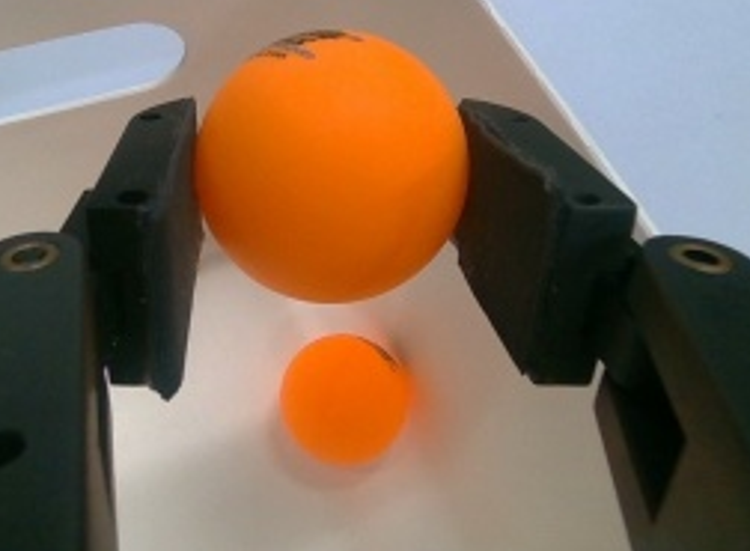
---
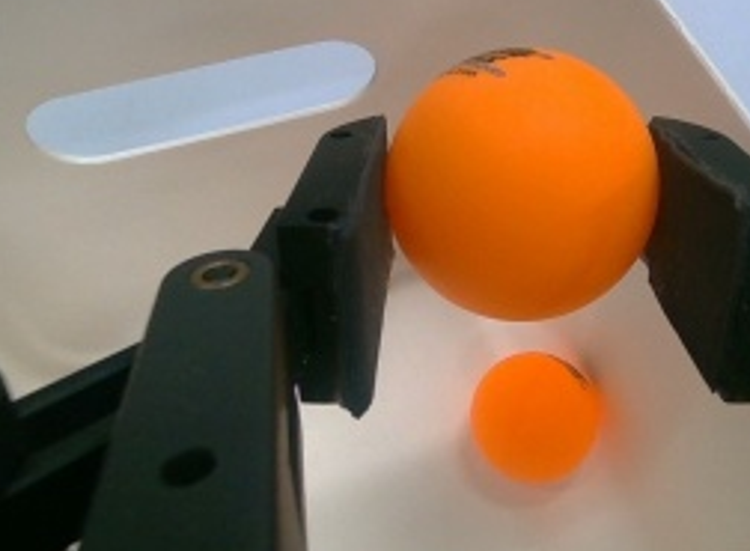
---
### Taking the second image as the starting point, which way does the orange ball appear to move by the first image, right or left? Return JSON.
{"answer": "left"}

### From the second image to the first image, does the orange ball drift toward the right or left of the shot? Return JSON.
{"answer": "left"}

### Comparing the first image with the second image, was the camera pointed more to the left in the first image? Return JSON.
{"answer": "no"}

